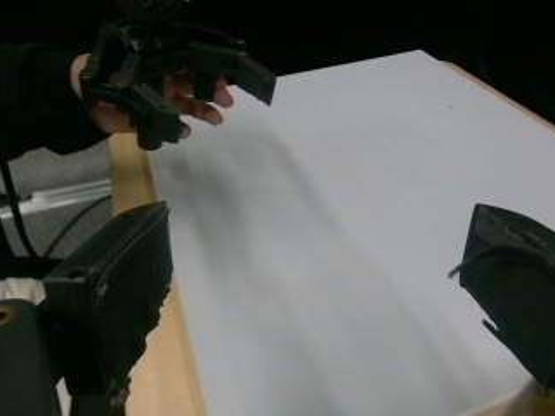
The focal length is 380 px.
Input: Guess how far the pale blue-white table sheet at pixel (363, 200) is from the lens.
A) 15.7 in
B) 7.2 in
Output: A
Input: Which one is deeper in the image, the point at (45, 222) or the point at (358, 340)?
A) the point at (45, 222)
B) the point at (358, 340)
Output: A
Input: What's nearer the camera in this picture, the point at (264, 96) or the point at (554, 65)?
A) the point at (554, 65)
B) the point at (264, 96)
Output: B
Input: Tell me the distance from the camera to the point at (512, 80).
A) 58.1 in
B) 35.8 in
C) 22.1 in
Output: A
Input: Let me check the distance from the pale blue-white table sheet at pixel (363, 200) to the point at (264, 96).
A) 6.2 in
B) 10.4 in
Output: A
